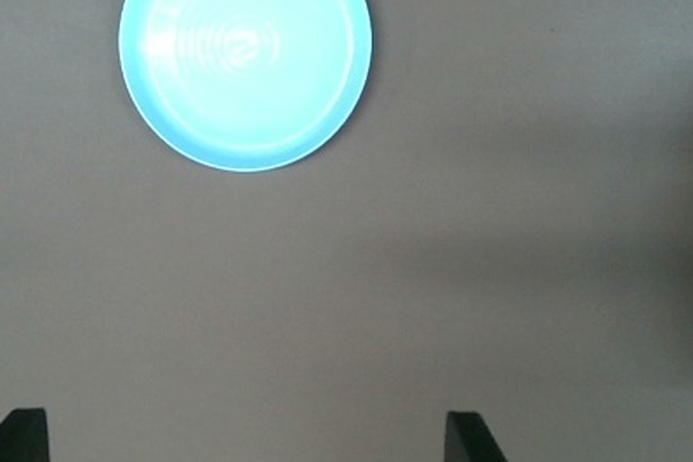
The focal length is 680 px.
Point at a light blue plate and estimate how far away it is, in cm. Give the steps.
Pixel: (245, 26)
Edge pixels: (120, 41), (370, 41)
Apparent span = 370 − 120 = 250 px
True span ≈ 18.4 cm
Distance = focal length × true span / apparent span = 680 × 18.4 / 250 = 50.0 cm
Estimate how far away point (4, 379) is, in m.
0.573
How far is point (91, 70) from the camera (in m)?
0.520
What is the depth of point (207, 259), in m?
0.538
